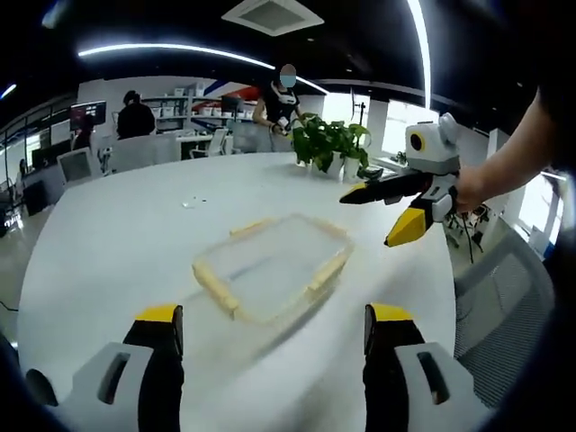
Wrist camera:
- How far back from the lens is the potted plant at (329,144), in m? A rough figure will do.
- About 0.72 meters.
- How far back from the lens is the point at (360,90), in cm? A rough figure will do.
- About 466 centimeters.
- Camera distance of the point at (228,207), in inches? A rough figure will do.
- About 17 inches.
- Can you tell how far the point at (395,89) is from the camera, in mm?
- About 3809 millimeters.
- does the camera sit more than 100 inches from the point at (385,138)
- Yes.
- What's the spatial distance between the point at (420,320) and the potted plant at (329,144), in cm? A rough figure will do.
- About 69 centimeters.
